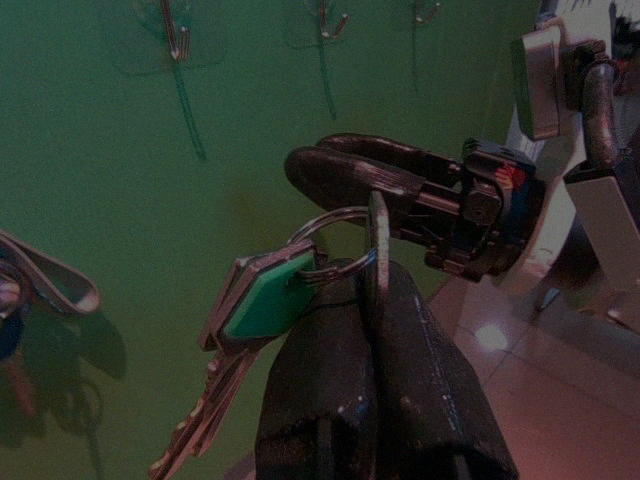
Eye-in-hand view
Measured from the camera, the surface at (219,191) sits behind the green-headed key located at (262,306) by 5.6 inches.
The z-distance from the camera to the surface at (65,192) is 6.5 inches.
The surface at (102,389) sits 8.2 inches from the camera.
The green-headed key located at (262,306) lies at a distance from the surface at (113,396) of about 7.1 inches.
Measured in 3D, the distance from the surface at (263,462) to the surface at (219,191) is 7.1 inches.
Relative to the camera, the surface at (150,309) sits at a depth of 8.5 inches.
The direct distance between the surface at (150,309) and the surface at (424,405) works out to 7.4 inches.
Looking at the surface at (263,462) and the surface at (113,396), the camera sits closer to the surface at (263,462).
